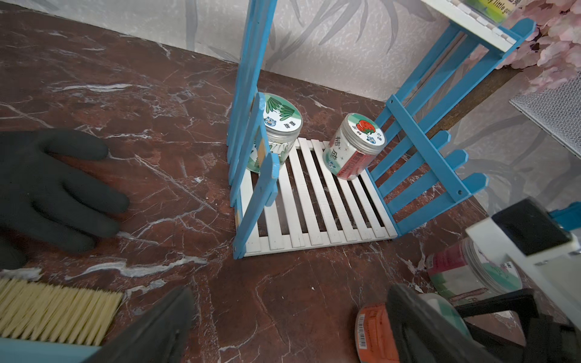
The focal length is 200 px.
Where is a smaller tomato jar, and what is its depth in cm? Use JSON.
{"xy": [358, 142], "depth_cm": 33.4}
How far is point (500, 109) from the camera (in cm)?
59.9
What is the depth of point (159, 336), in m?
0.074
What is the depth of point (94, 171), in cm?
25.8
